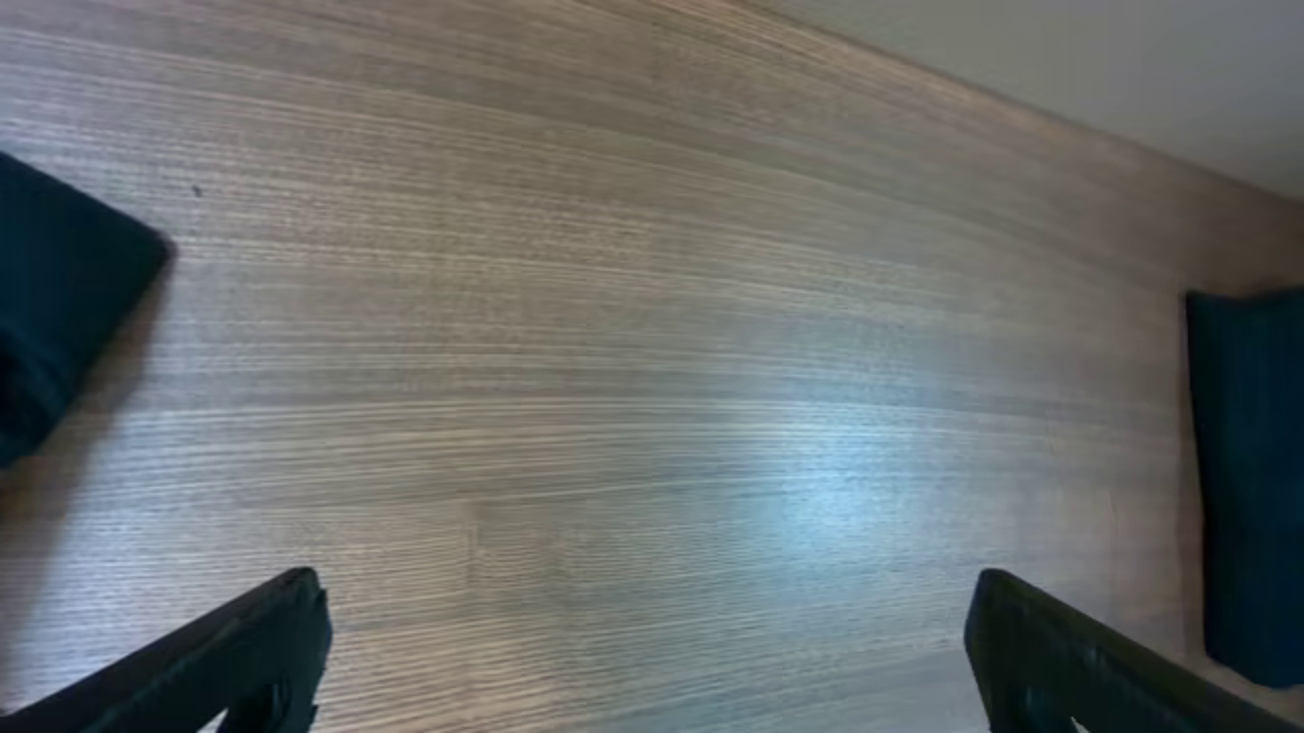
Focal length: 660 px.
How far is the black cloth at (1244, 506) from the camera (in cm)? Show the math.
True span ~ 30.3 cm
Endpoints: (1244, 300), (1244, 674)
Span in the image = 674 - 300 = 374 px
Distance from the camera = focal length * true span / span in the image = 660 * 30.3 / 374 = 53.5 cm
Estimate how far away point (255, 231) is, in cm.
26.7
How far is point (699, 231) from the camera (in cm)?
35.9
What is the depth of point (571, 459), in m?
0.317
